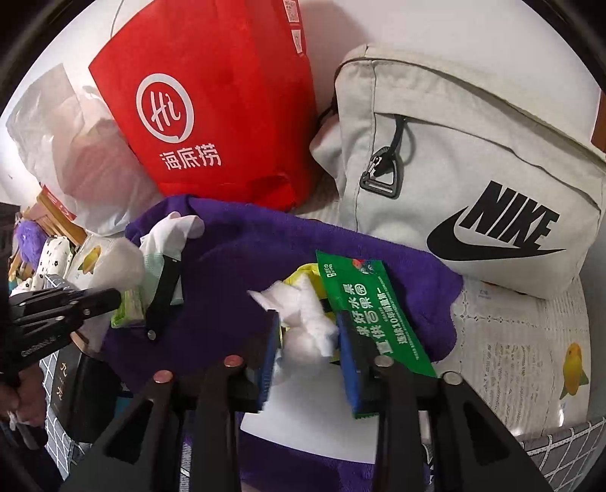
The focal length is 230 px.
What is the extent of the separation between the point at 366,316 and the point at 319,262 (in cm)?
5.6

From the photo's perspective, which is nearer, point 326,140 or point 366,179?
point 366,179

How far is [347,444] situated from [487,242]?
0.17m

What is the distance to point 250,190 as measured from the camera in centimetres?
23.4

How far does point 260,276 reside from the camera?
21.7 centimetres

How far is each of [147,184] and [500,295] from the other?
19.10 inches

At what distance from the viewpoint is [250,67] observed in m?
0.12

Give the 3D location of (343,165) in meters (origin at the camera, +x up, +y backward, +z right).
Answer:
(0.085, -0.202, 0.032)

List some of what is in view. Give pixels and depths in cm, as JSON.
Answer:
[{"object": "beige Nike bag", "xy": [474, 170], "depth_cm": 12.4}, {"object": "white card", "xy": [303, 409], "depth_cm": 9.7}, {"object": "towel", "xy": [235, 265], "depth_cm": 23.0}, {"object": "green snack packet", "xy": [364, 303], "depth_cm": 14.5}, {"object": "crumpled white tissue", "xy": [307, 318], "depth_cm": 11.8}]

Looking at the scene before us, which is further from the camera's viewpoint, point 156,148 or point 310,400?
point 156,148

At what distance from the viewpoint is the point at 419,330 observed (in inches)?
5.49

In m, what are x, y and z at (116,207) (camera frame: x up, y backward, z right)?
(0.077, -0.262, -0.295)

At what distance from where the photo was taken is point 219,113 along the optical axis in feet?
0.53

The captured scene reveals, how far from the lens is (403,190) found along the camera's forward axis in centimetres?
15.9

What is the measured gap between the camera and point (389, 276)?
0.579ft

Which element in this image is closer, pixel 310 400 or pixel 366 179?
pixel 310 400

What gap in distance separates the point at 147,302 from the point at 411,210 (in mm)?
260

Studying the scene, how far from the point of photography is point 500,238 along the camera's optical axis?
13.5 centimetres
